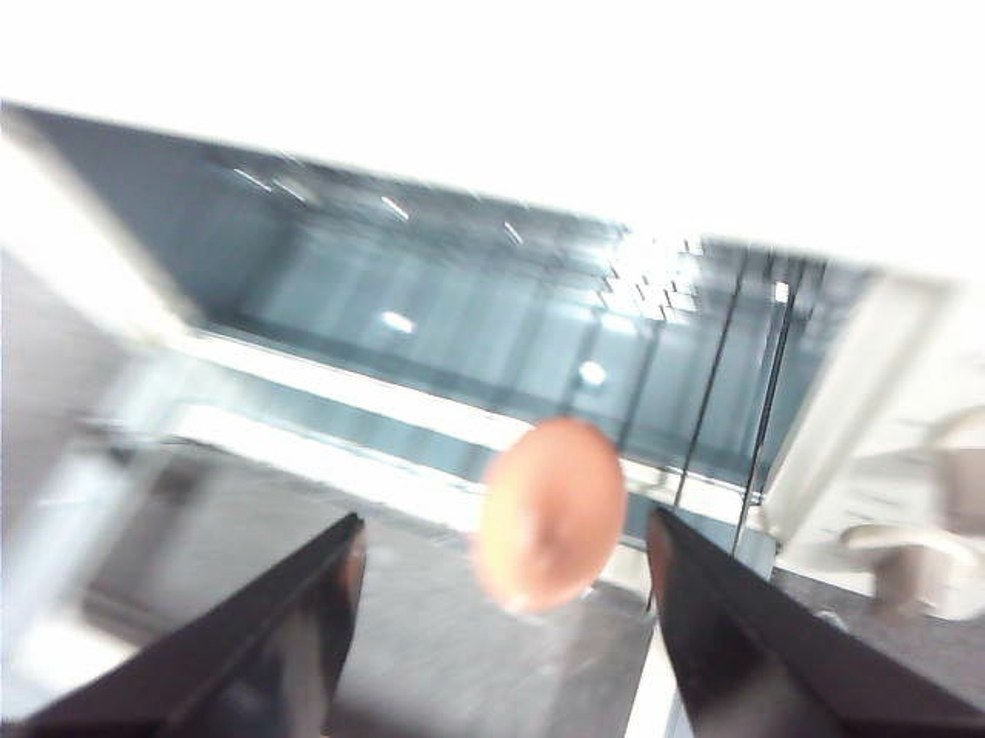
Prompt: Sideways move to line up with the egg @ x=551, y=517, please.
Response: About 1.4cm right, I think.

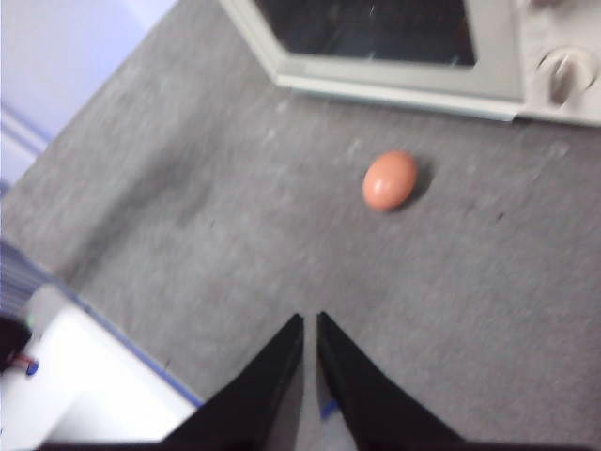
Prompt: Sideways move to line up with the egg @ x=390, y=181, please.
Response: About 7.0cm right, I think.

